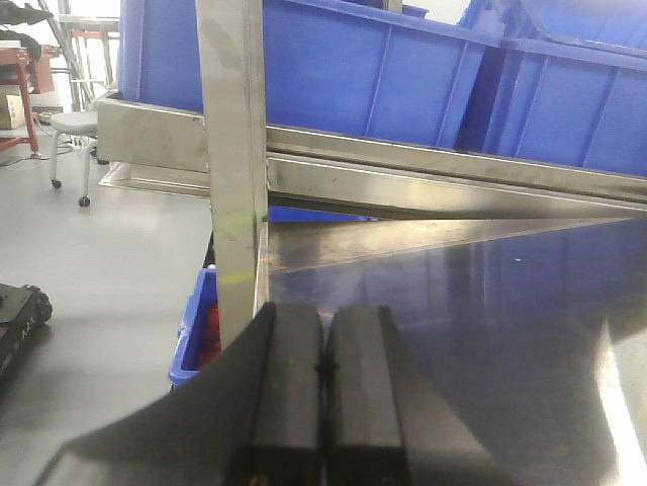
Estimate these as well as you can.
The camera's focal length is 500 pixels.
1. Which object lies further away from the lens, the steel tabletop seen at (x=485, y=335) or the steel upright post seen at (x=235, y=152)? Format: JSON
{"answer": "steel upright post"}
